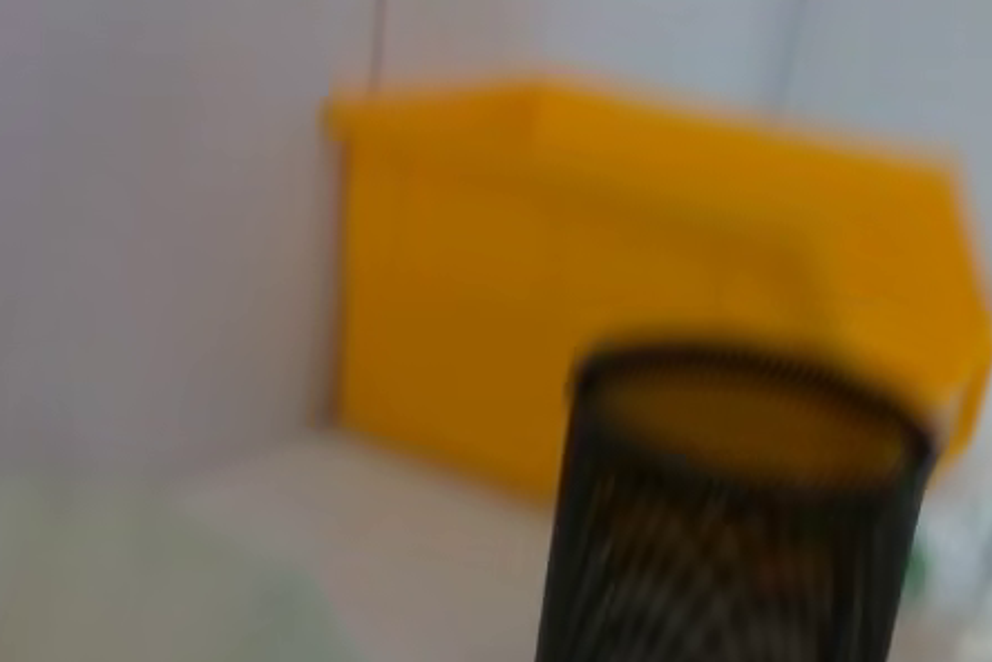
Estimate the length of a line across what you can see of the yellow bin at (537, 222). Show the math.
Physical size ≈ 22.8 cm
Opposite edges: (343, 295), (980, 275)
Size in pixels = √((980 − 343)² + (295 − 275)²) = 637 px
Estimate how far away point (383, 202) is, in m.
0.462
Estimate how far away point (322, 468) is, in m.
0.474
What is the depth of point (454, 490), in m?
0.470
